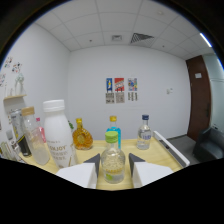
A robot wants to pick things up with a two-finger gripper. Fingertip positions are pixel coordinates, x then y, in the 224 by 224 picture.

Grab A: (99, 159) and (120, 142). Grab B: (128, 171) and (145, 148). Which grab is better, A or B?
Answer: A

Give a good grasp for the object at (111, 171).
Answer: [[95, 150], [129, 151]]

